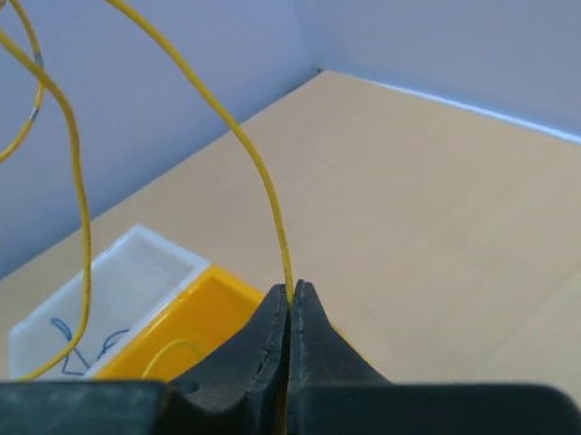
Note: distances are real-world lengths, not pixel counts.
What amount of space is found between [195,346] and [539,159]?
14.12 inches

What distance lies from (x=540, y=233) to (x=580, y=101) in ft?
0.477

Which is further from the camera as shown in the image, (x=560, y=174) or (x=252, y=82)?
(x=252, y=82)

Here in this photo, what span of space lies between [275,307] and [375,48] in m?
0.607

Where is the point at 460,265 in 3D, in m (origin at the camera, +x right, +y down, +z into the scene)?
(0.141, 0.040, 0.398)

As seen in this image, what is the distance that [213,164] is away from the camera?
66.4 cm

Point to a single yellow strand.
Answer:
(237, 129)

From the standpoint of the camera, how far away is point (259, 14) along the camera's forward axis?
74.3 centimetres

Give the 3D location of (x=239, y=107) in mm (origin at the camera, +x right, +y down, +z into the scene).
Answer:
(-79, -173, 781)

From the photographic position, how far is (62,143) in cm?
66.7

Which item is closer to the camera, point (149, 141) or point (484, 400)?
point (484, 400)

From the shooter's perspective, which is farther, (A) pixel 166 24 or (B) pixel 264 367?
(A) pixel 166 24

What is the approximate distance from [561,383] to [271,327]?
277 mm

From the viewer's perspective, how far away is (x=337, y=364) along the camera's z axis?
84 millimetres

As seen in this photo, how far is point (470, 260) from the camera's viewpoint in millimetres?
398

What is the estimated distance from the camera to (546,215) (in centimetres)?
40.7

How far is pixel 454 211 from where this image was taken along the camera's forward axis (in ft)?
1.468

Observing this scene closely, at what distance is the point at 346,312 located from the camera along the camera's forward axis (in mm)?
401
